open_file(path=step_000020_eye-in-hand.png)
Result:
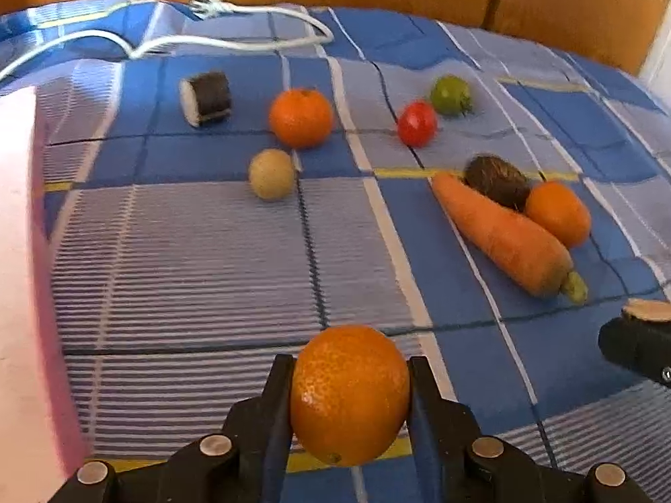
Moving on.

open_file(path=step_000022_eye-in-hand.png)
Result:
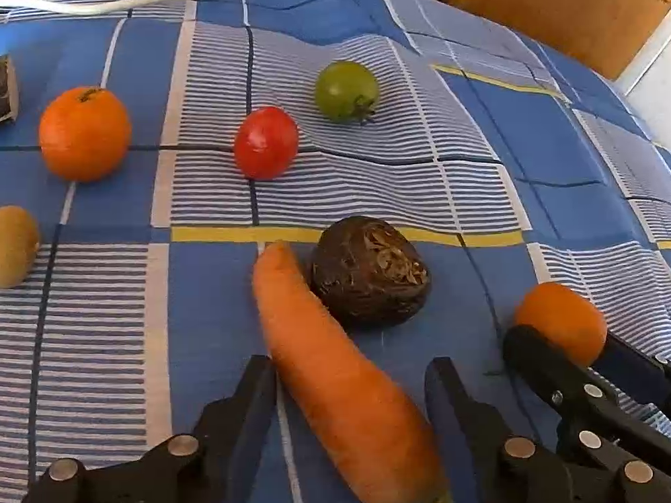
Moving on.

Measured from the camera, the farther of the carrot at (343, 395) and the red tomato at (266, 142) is the red tomato.
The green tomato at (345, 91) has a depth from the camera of 19 cm.
